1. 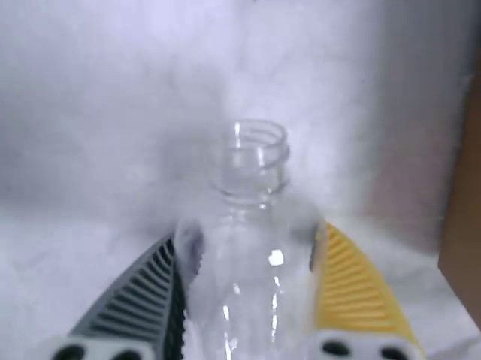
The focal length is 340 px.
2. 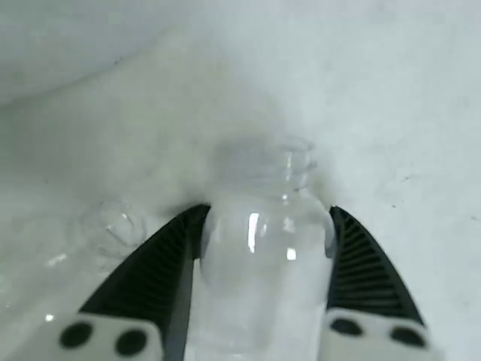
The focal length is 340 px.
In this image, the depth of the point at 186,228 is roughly 0.120 meters.
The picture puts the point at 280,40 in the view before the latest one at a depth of 0.093 meters.
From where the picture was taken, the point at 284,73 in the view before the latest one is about 0.098 meters away.
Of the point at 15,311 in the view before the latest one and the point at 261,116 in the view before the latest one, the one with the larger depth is the point at 15,311 in the view before the latest one.
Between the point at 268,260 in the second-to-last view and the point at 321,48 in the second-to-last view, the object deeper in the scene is the point at 268,260 in the second-to-last view.
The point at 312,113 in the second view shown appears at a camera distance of 0.121 meters.
